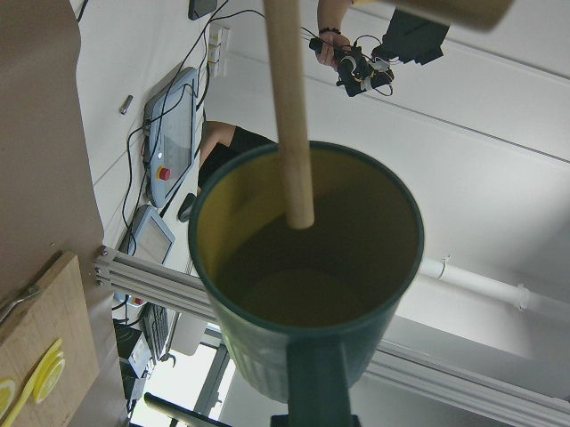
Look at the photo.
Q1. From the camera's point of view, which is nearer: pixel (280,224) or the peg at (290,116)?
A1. The nearer one is the peg at (290,116).

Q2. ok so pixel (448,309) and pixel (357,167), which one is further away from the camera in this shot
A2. Pixel (448,309), I'd say.

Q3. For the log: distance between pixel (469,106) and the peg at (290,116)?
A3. Around 2.49 m.

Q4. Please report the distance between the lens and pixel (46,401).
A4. Looks like 0.56 m.

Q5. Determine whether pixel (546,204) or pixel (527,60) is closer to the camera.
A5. The closer one is pixel (527,60).

